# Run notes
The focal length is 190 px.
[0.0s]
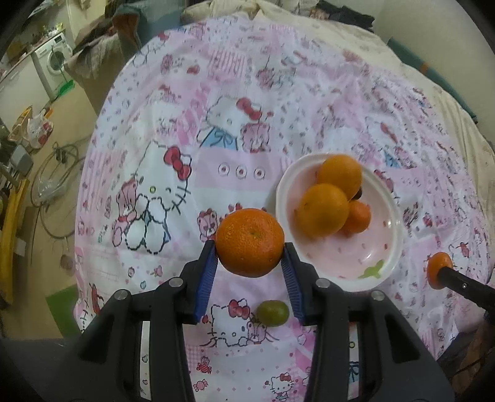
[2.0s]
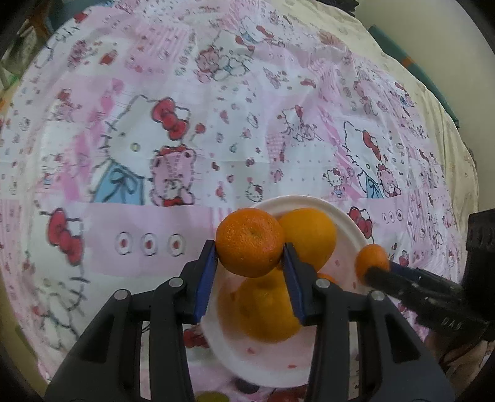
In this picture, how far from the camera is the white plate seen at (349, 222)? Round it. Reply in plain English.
I'd say 8 inches.

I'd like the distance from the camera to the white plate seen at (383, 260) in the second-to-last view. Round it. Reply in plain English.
The camera is 8 inches from the white plate seen at (383, 260) in the second-to-last view.

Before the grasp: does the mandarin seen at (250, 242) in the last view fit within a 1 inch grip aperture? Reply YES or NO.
NO

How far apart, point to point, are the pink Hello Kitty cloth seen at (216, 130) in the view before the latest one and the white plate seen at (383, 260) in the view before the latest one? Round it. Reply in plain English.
Around 12 inches, point to point.

